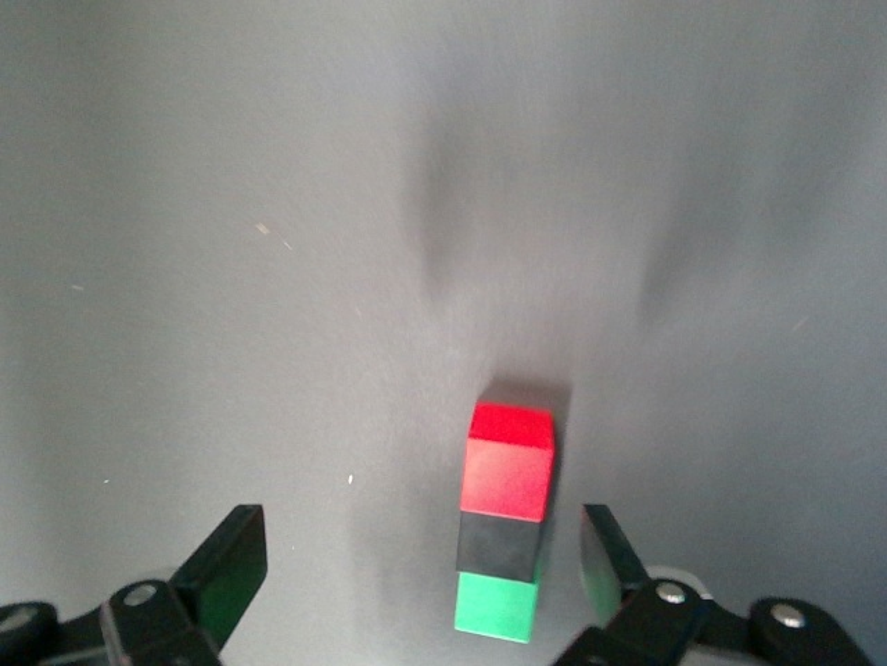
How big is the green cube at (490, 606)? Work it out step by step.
Physical size ≈ 3.4 cm
Opposite edges: (456, 601), (534, 613)
Size in pixels = √((534 - 456)² + (613 - 601)²) = 79 px
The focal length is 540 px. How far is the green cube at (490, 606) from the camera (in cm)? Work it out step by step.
Depth = focal length × physical size / size in pixels = 540 × 3.4 / 79 = 23.2 cm
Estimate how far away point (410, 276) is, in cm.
23.4
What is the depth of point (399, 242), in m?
0.230
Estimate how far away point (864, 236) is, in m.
0.202
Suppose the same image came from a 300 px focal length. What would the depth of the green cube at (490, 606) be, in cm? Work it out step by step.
Depth = focal length × physical size / size in pixels = 300 × 3.4 / 79 = 12.9 cm
